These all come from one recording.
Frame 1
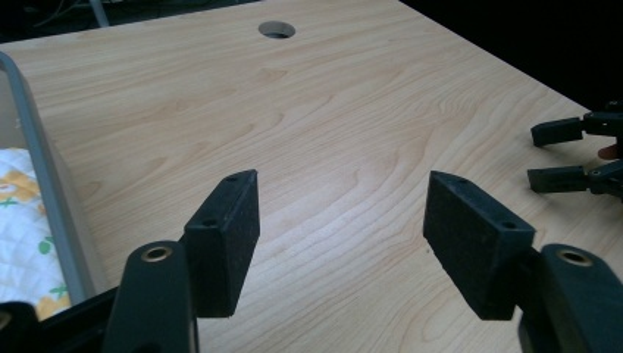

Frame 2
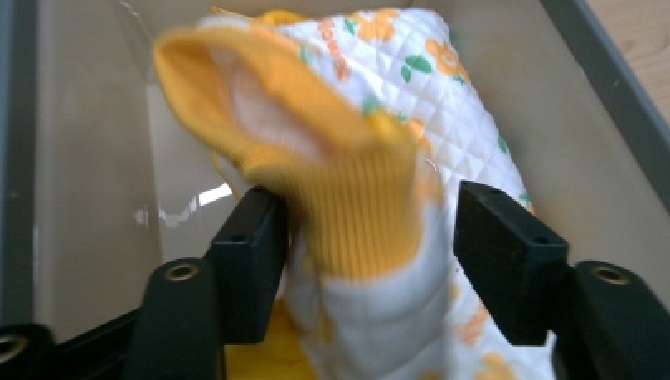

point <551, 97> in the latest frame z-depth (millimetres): 149
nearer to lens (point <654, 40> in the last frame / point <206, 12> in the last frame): point <206, 12> in the last frame
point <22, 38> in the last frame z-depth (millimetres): 106
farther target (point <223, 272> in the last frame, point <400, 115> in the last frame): point <400, 115> in the last frame
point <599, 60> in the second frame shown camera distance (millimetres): 128
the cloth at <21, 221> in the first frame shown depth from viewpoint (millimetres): 171
